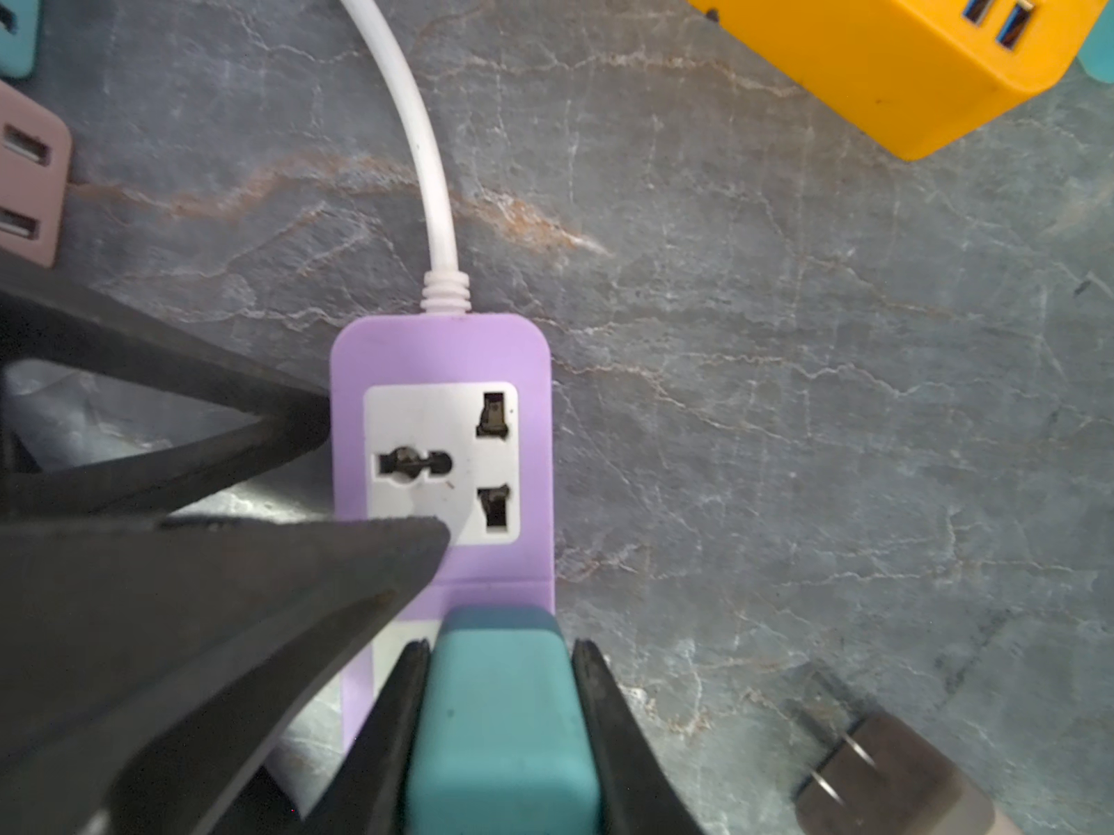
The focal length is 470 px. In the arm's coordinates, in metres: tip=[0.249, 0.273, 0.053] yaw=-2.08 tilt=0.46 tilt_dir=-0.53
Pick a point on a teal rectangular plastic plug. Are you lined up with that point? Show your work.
Teal rectangular plastic plug: at (500, 729)
Where the gripper would land: (490, 670)
Offset right in the picture ≈ 0.001 m
Offset up in the picture ≈ 0.008 m, ignoring height (the point only appears below the landing spot because of the viewpoint)
Picture right, in the arm's axes = (cos(yaw), sin(yaw)) = (cos(-2.08), sin(-2.08)) = (-0.487, -0.873)
Picture up, in the arm's axes = (-sin(yaw), cos(yaw)) = (0.873, -0.487)
Move = offset right × picture right + offset up × picture up = 0.001 × (-0.487, -0.873) + 0.008 × (0.873, -0.487) = (0.006, -0.005) m
Goal = tip + move = (0.249, 0.273) + (0.006, -0.005) = (0.255, 0.268) m
Length of the move = √(0.006² + (-0.005)²) = 0.008 m
Lined up (within 0.02 m)? 0.008 < 0.02, so yes
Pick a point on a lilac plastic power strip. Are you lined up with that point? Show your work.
Lilac plastic power strip: at (443, 346)
Where the gripper would land: (490, 670)
Offset right in the picture ≈ -0.010 m
Offset up in the picture ≈ 0.062 m
Picture right, in the arm's axes = (cos(yaw), sin(yaw)) = (cos(-2.08), sin(-2.08)) = (-0.487, -0.873)
Picture up, in the arm's axes = (-sin(yaw), cos(yaw)) = (0.873, -0.487)
Move = offset right × picture right + offset up × picture up = -0.010 × (-0.487, -0.873) + 0.062 × (0.873, -0.487) = (0.059, -0.021) m
Goal = tip + move = (0.249, 0.273) + (0.059, -0.021) = (0.308, 0.252) m
Length of the move = √(0.059² + (-0.021)²) = 0.063 m
Lined up (within 0.02 m)? 0.063 ≥ 0.02, so no
